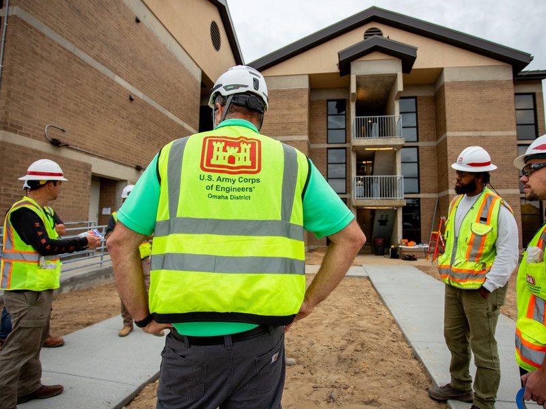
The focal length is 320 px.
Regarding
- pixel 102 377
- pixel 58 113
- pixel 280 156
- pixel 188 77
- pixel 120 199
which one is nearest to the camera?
pixel 280 156

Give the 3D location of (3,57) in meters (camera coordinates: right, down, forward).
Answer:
(-6.29, -3.44, 7.69)

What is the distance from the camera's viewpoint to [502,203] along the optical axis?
292 cm

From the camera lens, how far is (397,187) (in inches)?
665

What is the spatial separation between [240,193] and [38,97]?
381 inches

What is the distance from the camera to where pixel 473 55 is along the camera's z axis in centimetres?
1660

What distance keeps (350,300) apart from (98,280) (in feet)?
20.9

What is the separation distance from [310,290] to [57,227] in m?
3.69

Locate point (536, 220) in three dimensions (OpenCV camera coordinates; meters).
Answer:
(14.69, 0.87, 17.20)

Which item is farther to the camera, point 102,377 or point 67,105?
point 67,105

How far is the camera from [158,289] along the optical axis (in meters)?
1.24

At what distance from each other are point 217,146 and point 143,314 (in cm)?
80

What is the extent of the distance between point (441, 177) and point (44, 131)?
17.7 meters

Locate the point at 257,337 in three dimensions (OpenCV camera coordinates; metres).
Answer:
(-0.06, 0.52, 1.27)

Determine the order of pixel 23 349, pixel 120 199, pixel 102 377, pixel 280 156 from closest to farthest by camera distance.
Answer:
pixel 280 156, pixel 23 349, pixel 102 377, pixel 120 199

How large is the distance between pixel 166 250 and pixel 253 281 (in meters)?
0.36

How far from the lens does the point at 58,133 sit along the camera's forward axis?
29.8ft

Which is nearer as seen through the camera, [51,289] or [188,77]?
[51,289]

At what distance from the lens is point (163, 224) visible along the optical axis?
131cm

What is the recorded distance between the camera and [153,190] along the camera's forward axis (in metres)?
1.36

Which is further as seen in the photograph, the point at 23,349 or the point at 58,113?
the point at 58,113

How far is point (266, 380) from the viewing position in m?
1.31

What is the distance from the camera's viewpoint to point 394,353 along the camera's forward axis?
13.9ft
